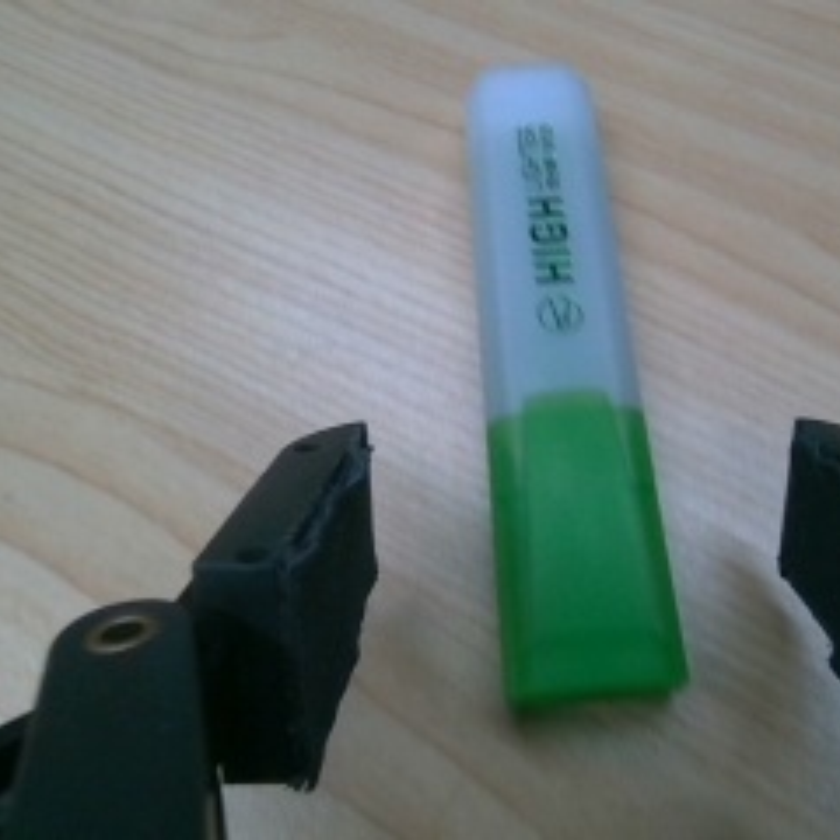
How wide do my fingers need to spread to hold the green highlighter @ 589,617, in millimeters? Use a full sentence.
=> The physical width of the green highlighter @ 589,617 comes out to 22 millimeters.
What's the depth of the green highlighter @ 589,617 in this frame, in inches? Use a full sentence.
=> Measured from the camera, the green highlighter @ 589,617 is 3.9 inches away.
